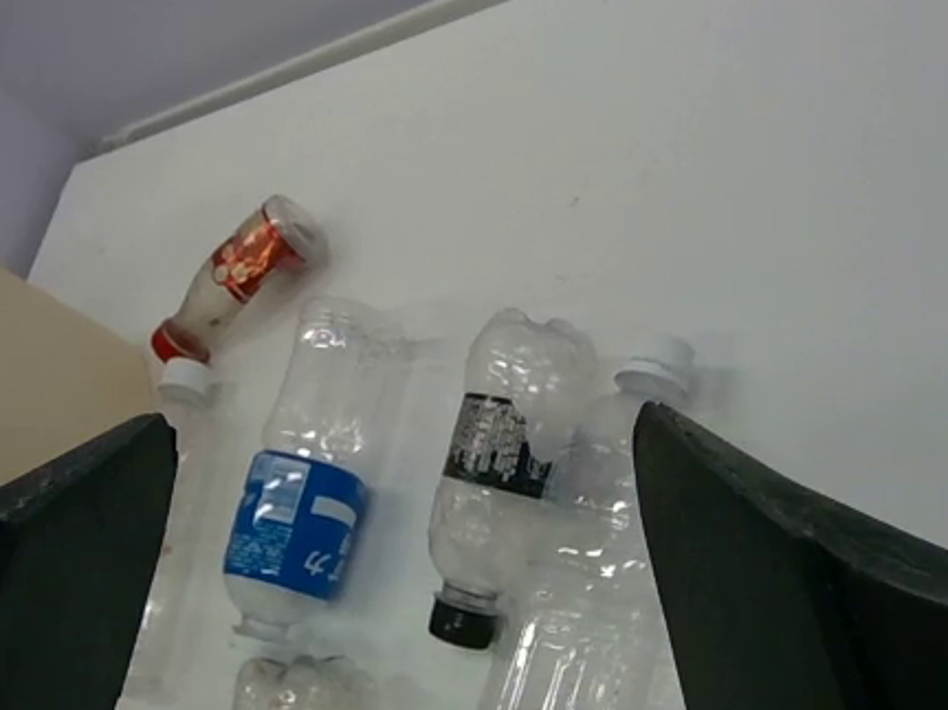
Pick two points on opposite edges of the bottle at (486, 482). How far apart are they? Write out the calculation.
Real size ≈ 15.2 cm
Endpoints: (429, 627), (550, 321)
Size in pixels = √((550 - 429)² + (627 - 321)²) = 329 px
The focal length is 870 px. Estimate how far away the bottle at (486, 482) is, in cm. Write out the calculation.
Distance = focal length × real size / size in pixels = 870 × 15.2 / 329 = 40.2 cm
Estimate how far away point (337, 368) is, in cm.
55.8
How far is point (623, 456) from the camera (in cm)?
41.4
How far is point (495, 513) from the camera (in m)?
0.38
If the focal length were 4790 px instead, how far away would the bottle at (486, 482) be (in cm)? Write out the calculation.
Distance = focal length × real size / size in pixels = 4790 × 15.2 / 329 = 221.3 cm
